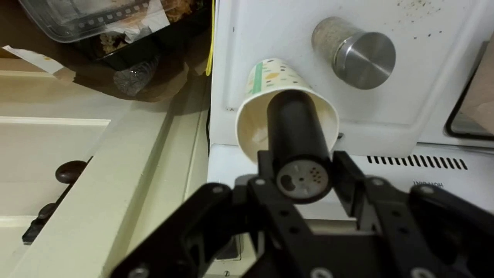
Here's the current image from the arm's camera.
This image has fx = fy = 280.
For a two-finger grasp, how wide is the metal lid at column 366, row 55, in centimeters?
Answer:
Just about 4.4cm.
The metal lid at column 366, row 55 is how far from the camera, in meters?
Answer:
I'd estimate 0.221m.
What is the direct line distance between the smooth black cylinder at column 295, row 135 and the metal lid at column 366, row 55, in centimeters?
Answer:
Estimated: 10.5cm.
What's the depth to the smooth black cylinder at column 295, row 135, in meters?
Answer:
Roughly 0.166m.
